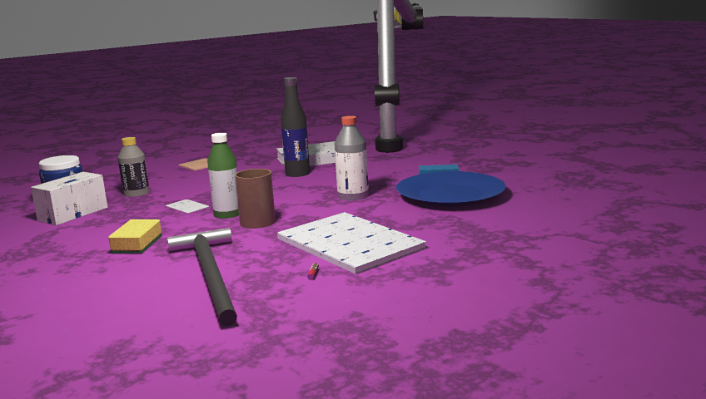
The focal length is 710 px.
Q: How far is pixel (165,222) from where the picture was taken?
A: Its depth is about 4.6ft.
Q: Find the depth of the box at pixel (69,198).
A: The camera is 4.7ft from the box at pixel (69,198).
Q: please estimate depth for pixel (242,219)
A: 4.5ft.
